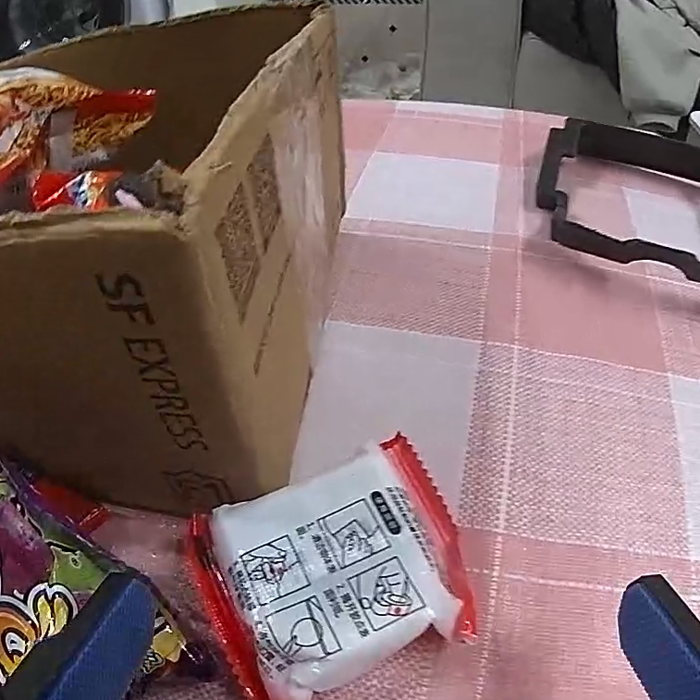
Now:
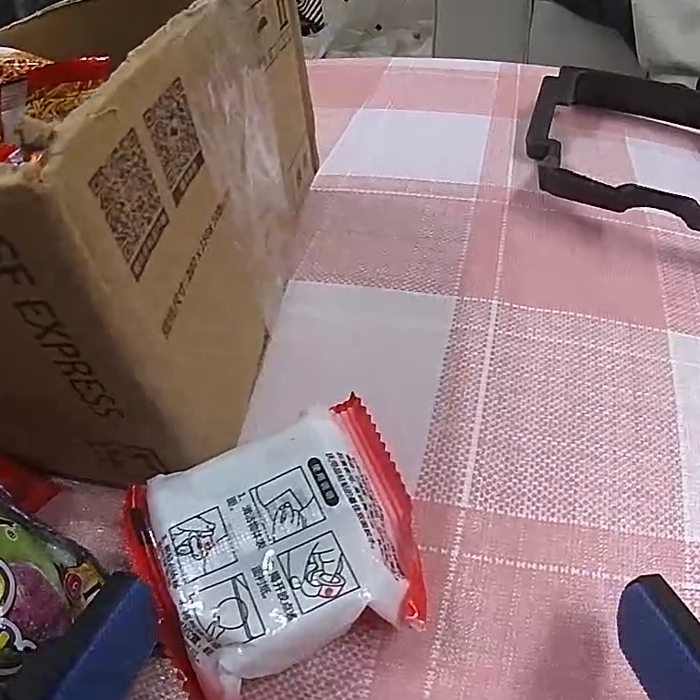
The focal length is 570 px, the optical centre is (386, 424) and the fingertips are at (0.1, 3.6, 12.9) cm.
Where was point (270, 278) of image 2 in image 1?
[314, 319]
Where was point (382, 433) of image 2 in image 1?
[428, 469]
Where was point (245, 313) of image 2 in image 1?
[299, 353]
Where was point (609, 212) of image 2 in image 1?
[614, 262]
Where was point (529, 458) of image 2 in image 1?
[554, 489]
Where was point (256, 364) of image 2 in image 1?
[303, 399]
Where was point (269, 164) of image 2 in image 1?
[318, 211]
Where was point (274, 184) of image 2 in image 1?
[320, 230]
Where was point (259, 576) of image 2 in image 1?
[332, 598]
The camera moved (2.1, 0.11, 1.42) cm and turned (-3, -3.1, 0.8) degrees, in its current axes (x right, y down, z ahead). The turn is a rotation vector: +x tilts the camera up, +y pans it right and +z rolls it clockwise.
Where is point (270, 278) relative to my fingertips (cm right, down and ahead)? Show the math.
Match in image 1: (314, 319)
Lens distortion: small
Without the rotation = (314, 319) rotated by (3, 3.1, -0.8) degrees = (343, 289)
Shift in x = 343 - 270 = 73 px
Pixels from centre = 343 - 386 = -43 px
Depth = (focal length * move right - pixels from centre * move ahead) / shift = (570 * 2.1 - (-43) * 1.42) / 73 = (1197 - (-61.06)) / 73 = 1258.06 / 73 = 17.2 cm
Right of the camera ~ -3.7 cm
Down from the camera ~ -4.6 cm
Offset = (right, down, depth) - fingertips = (-3.7, -4.6, 17.2) - (0.1, 3.6, 12.9) = (-3.8, -8.2, 4.3) cm
Between the fingers? no
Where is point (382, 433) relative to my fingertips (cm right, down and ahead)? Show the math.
Match in image 1: (428, 469)
Lens distortion: small
Without the rotation = (428, 469) rotated by (3, 3.1, -0.8) degrees = (459, 438)
Shift in x = 459 - 382 = 77 px
Pixels from centre = 459 - 386 = 73 px
Depth = (focal length * move right - pixels from centre * move ahead) / shift = (570 * 2.1 - 73 * 1.42) / 77 = (1197 - 103.66) / 77 = 1093.34 / 77 = 14.2 cm
Right of the camera = (x - centre x) * depth / focal length = (382 - 386) * 14.2 / 570 = -0.1 cm
Down from the camera = (y - centre y) * depth / focal length = (433 - 424) * 14.2 / 570 = 0.2 cm
Offset = (right, down, depth) - fingertips = (-0.1, 0.2, 14.2) - (0.1, 3.6, 12.9) = (-0.2, -3.4, 1.3) cm
Between the fingers? no
